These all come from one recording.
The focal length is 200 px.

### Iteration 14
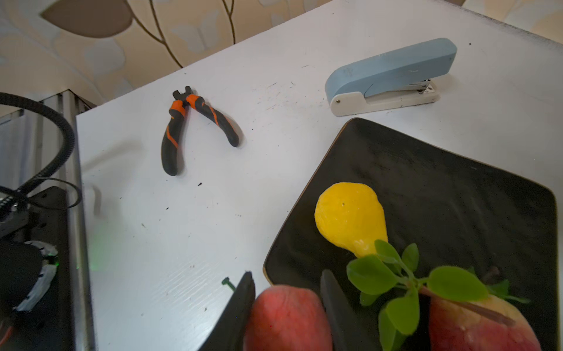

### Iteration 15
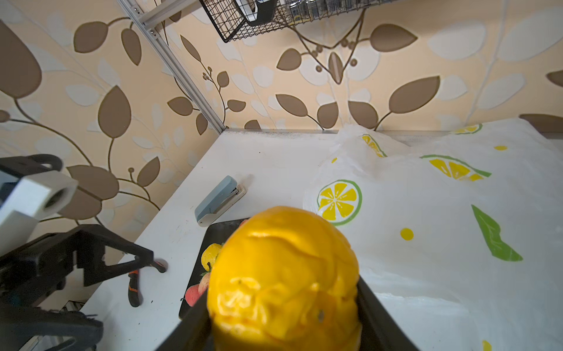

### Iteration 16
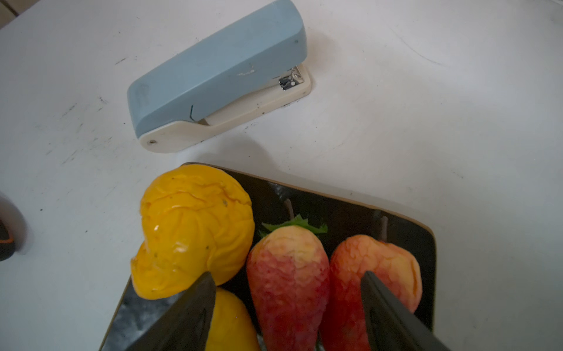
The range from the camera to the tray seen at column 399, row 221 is 5.6 inches.
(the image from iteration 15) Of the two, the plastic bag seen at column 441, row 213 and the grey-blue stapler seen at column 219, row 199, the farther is the grey-blue stapler.
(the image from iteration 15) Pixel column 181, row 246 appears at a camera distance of 21.8 inches.
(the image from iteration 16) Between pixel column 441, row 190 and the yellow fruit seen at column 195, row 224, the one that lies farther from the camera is pixel column 441, row 190.
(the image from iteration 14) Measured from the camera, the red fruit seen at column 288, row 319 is 3.0 inches away.
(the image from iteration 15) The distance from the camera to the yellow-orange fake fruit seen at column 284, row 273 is 2.5 inches.
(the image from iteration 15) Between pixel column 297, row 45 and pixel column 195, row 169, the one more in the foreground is pixel column 297, row 45.
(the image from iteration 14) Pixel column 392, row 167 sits 8.5 inches from the camera.
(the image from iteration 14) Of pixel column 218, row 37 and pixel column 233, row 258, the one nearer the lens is pixel column 233, row 258.
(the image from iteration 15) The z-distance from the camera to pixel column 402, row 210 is 8.8 inches.
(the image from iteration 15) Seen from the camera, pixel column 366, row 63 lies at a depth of 17.6 inches.
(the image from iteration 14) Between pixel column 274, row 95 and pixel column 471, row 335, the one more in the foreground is pixel column 471, row 335.
